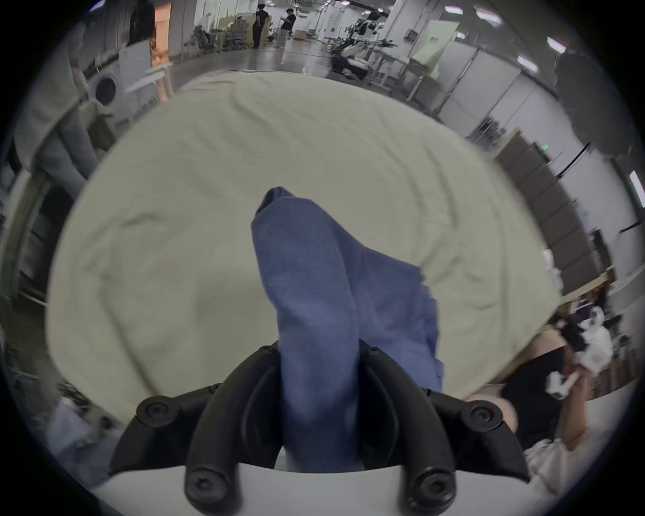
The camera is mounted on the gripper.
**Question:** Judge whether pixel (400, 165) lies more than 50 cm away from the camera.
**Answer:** No.

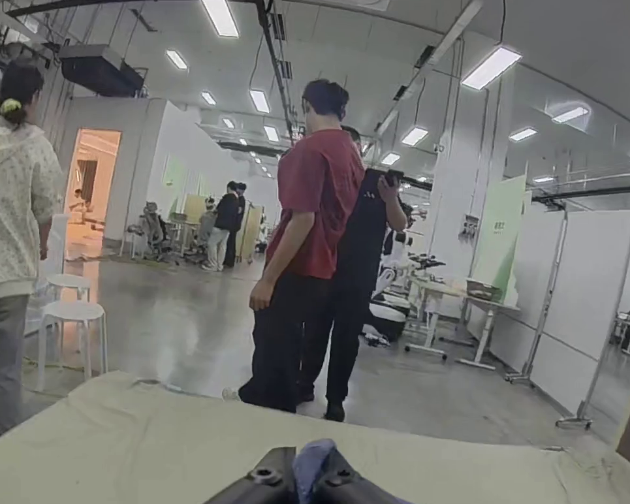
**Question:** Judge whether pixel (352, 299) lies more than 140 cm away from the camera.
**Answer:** Yes.

